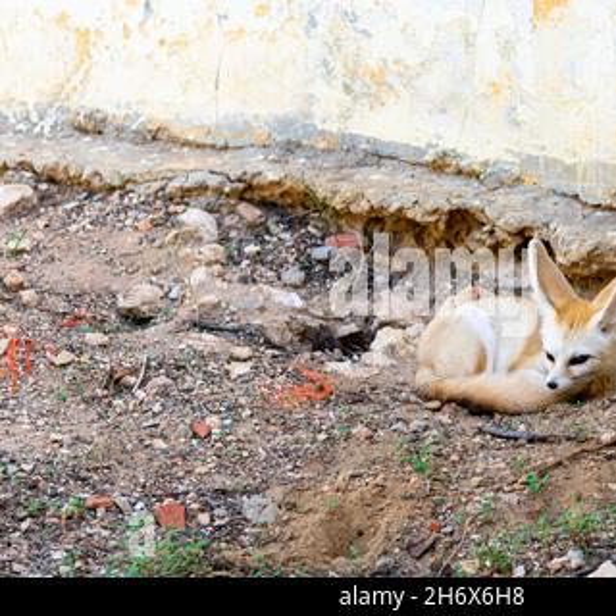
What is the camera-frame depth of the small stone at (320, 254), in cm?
650.0
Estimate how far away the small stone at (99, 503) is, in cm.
468.0
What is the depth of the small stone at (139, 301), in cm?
611.1
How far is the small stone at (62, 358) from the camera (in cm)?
560.9
